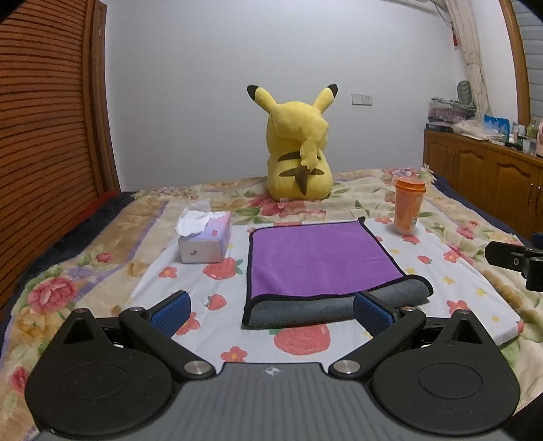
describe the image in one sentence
A black gripper faces a table with a floral cover and a strawberry-print mat, where a purple cloth with a rolled grey edge lies near a tissue box, an orange cup and a yellow plush toy.
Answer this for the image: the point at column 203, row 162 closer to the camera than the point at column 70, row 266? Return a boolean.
False
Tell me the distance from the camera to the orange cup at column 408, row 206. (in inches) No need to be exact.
About 22 inches
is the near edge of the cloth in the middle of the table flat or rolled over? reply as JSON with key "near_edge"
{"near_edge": "rolled over"}
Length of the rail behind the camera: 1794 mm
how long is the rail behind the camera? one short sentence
The rail behind the camera is 1794 mm long.
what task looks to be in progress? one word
Folding
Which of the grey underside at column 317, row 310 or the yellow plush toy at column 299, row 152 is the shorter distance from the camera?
The grey underside
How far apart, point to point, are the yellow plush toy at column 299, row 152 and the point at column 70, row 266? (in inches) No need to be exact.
About 30 inches
